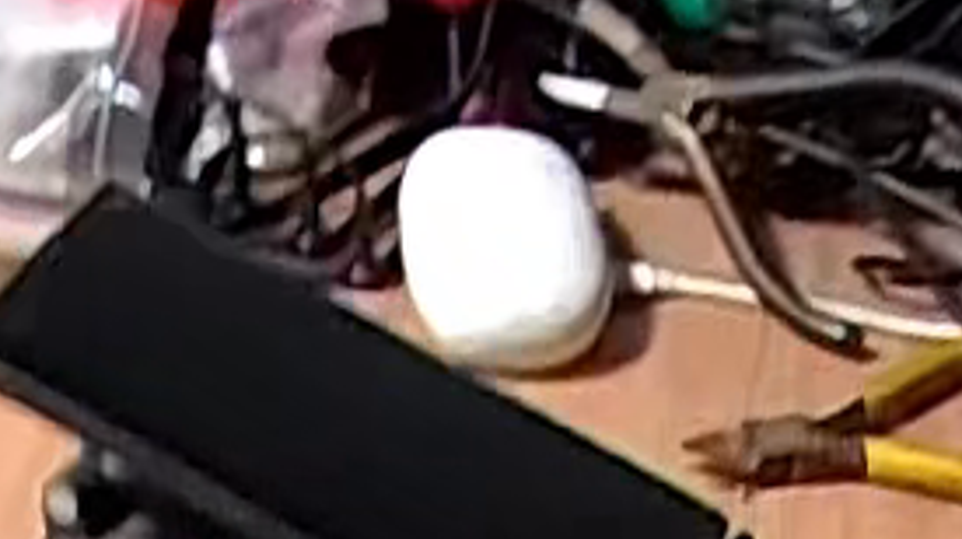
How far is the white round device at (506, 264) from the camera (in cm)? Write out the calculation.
Edges: (506, 126), (506, 374)
Actual size ≈ 6.8 cm
Size in the image = 374 - 126 = 248 px
Focal length ≈ 2170 px
Distance = focal length * actual size / size in the image = 2170 * 6.8 / 248 = 59.5 cm
